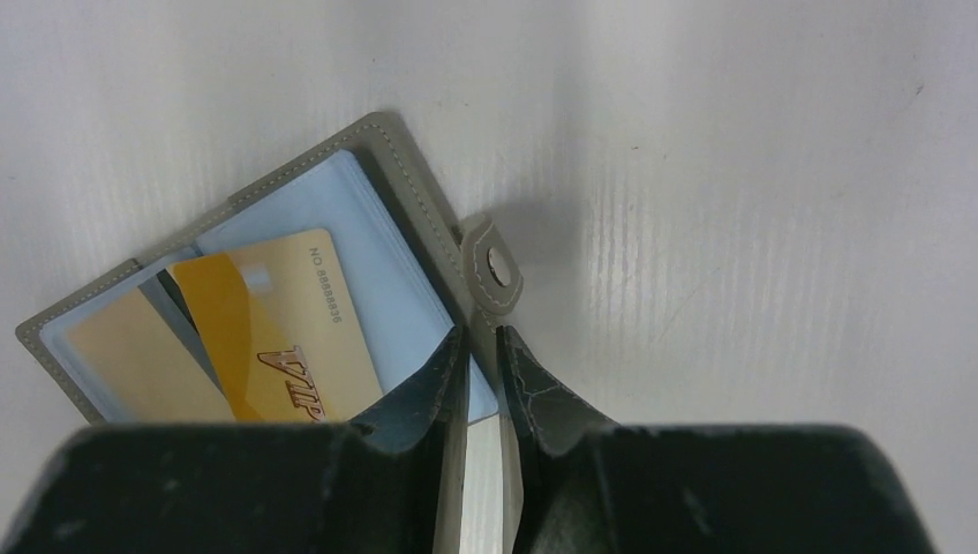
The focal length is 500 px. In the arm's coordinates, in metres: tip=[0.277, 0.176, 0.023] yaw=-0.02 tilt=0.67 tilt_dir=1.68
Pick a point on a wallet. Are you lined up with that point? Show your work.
Wallet: at (433, 276)
Spot straight below the gripper: (485, 322)
Gap right in the image: about -0.016 m
Gap up in the image: about 0.015 m
Image right, in the arm's axes = (cos(yaw), sin(yaw)) = (cos(-0.02), sin(-0.02)) = (1.000, -0.020)
Image up, in the arm's axes = (-sin(yaw), cos(yaw)) = (0.020, 1.000)
Move = gap right * image right + gap up * image up = -0.016 * (1.000, -0.020) + 0.015 * (0.020, 1.000) = (-0.016, 0.015) m
Goal = tip + move = (0.277, 0.176) + (-0.016, 0.015) = (0.261, 0.191) m
Distance to move = sqrt((-0.016)^2 + 0.015^2) = 0.022 m
Lined up (within 0.02 m)? 0.022 >= 0.02, so no
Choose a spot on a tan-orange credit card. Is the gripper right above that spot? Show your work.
Tan-orange credit card: at (266, 294)
Spot straight below the gripper: (485, 322)
Gap right in the image: about -0.070 m
Gap up in the image: about 0.010 m
Image right, in the arm's axes = (cos(yaw), sin(yaw)) = (cos(-0.02), sin(-0.02)) = (1.000, -0.020)
Image up, in the arm's axes = (-sin(yaw), cos(yaw)) = (0.020, 1.000)
Move = gap right * image right + gap up * image up = -0.070 * (1.000, -0.020) + 0.010 * (0.020, 1.000) = (-0.070, 0.011) m
Goal = tip + move = (0.277, 0.176) + (-0.070, 0.011) = (0.207, 0.187) m
Distance to move = sqrt((-0.070)^2 + 0.011^2) = 0.071 m
Lined up (within 0.02 m)? 0.071 >= 0.02, so no
